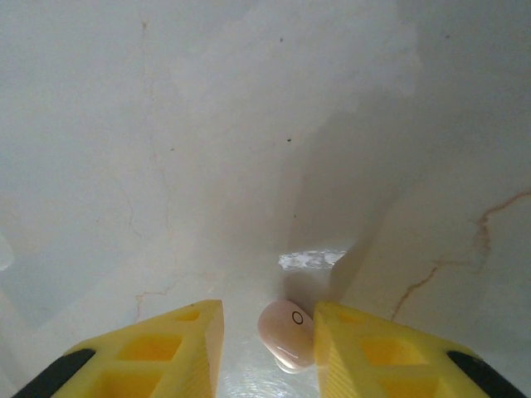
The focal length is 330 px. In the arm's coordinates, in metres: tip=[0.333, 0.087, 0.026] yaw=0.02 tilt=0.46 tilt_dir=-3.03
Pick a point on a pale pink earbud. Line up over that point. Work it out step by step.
Pale pink earbud: at (284, 325)
Where the gripper would land: (275, 305)
Error right in the image ≈ 0.004 m
Error up in the image ≈ -0.004 m
Image right, in the arm's axes = (cos(yaw), sin(yaw)) = (cos(0.02), sin(0.02)) = (1.000, 0.020)
Image up, in the arm's axes = (-sin(yaw), cos(yaw)) = (-0.020, 1.000)
Move = error right · image right + error up · image up = 0.004 · (1.000, 0.020) + (-0.004) · (-0.020, 1.000) = (0.004, -0.004) m
Target = tip + move = (0.333, 0.087) + (0.004, -0.004) = (0.337, 0.083) m
Length of the move = √(0.004² + (-0.004)²) = 0.006 m
Lined up already (within 0.02 m)? 0.006 < 0.02, so yes
